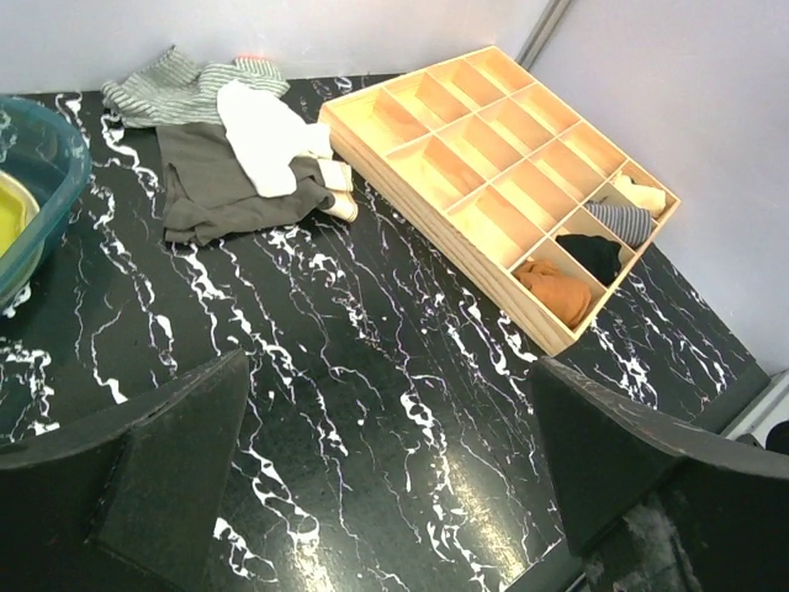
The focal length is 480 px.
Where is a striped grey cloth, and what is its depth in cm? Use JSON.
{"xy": [174, 91], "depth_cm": 59.1}
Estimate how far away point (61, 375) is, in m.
0.404
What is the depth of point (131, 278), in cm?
47.1
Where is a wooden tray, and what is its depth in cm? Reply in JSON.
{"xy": [472, 148], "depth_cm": 76.9}
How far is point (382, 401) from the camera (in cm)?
49.3
